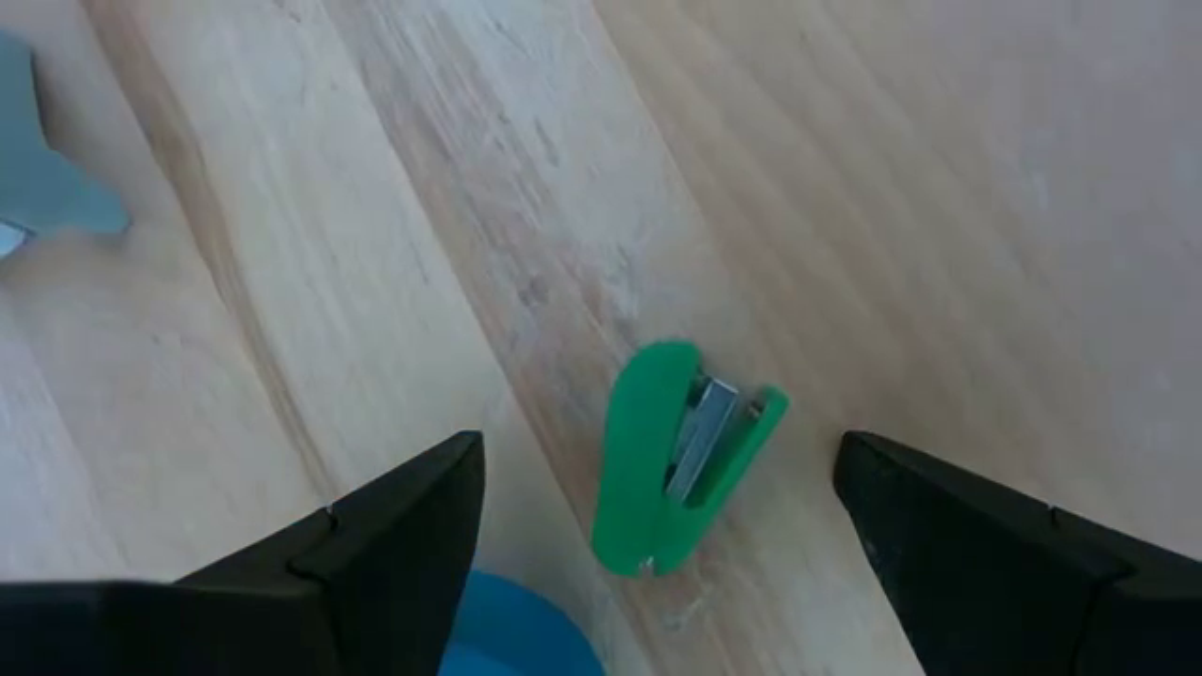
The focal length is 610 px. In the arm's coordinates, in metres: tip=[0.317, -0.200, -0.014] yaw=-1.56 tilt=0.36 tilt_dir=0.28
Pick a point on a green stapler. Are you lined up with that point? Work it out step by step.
Green stapler: at (677, 451)
Where the gripper would land: (662, 450)
Offset right in the picture ≈ 0.003 m
Offset up in the picture ≈ 0.002 m
Picture right, in the arm's axes = (cos(yaw), sin(yaw)) = (cos(-1.56), sin(-1.56)) = (0.011, -1.000)
Picture up, in the arm's axes = (-sin(yaw), cos(yaw)) = (1.000, 0.011)
Move = offset right * picture right + offset up * picture up = 0.003 * (0.011, -1.000) + 0.002 * (1.000, 0.011) = (0.002, -0.003) m
Goal = tip + move = (0.317, -0.200) + (0.002, -0.003) = (0.319, -0.203) m
Distance to move = sqrt(0.002^2 + (-0.003)^2) = 0.004 m
Lined up (within 0.02 m)? 0.004 < 0.02, so yes
